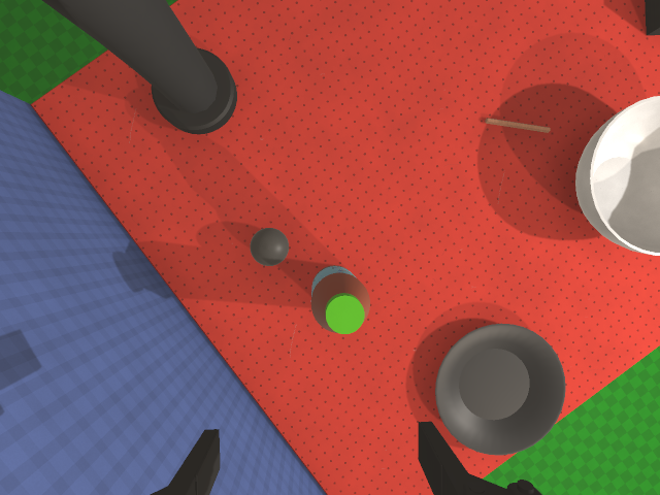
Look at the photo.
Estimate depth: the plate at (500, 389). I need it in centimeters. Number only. 44
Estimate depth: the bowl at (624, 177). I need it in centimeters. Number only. 44
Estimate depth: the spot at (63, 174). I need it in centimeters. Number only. 39
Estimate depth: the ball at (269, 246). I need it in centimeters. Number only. 38
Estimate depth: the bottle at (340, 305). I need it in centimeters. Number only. 28
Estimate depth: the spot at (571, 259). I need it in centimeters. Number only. 44
